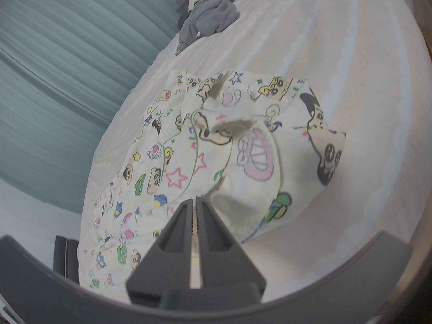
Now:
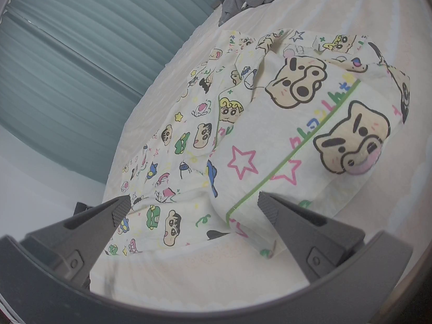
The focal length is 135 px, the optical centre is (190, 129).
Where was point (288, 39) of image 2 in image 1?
[228, 80]
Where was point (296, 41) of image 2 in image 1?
[235, 84]
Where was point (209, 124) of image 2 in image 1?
[159, 170]
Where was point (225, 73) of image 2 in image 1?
[171, 118]
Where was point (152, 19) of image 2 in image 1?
[118, 44]
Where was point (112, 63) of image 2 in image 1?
[79, 90]
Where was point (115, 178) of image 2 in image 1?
[89, 212]
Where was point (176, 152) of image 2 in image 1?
[136, 193]
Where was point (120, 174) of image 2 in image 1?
[92, 209]
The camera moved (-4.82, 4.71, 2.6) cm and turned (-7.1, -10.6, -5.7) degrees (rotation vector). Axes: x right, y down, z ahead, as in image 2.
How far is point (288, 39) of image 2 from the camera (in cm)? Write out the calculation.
In image 1: (228, 80)
Lens distortion: too large to triangulate
Estimated depth ≈ 16.2 cm
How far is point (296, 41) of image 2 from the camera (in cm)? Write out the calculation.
In image 1: (235, 84)
Lens distortion: too large to triangulate
Estimated depth ≈ 14.9 cm
